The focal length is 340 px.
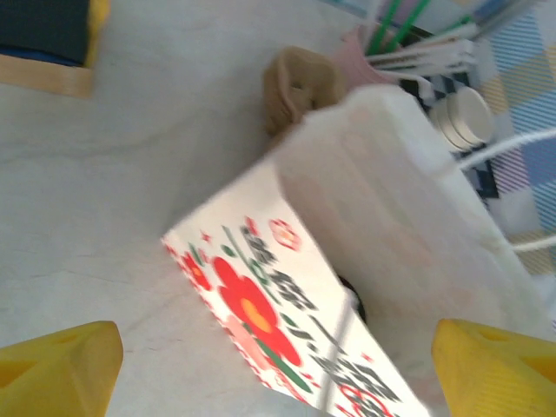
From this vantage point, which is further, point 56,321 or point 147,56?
point 147,56

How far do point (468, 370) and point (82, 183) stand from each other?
0.37 meters

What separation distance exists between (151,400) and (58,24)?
1.256 ft

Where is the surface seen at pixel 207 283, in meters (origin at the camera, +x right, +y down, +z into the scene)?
(-0.064, 0.072, 0.332)

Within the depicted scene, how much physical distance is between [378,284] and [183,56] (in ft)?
1.22

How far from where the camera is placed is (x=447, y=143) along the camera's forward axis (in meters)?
0.52

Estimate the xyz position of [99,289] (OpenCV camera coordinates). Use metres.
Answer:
(-0.173, 0.080, 0.337)

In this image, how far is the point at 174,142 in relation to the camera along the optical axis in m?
0.41

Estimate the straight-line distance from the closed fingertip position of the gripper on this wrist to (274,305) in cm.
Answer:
13.3

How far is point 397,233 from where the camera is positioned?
286 millimetres

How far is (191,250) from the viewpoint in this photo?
313 millimetres

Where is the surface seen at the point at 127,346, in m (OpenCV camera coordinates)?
(-0.145, 0.136, 0.338)

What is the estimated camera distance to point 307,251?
0.16m

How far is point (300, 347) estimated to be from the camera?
0.750 ft

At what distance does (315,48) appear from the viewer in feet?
1.91

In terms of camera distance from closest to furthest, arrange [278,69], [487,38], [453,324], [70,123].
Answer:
[453,324] < [70,123] < [278,69] < [487,38]

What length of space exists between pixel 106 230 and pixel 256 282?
0.21 meters

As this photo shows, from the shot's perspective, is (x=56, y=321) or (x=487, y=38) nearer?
(x=56, y=321)

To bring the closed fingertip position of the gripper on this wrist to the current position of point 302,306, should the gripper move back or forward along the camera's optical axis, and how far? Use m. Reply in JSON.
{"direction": "forward", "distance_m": 0.098}

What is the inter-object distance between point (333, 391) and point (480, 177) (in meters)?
0.60

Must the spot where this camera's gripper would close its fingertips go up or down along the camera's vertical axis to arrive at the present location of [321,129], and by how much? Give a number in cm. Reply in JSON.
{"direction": "up", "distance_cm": 8.7}

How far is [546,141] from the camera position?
2.200 ft

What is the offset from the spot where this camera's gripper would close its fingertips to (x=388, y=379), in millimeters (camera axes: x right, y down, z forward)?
(55, 47, 71)

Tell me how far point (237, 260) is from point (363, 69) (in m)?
0.35

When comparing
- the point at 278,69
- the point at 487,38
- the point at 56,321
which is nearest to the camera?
the point at 56,321

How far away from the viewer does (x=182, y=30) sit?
0.46 m

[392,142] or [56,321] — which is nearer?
[392,142]
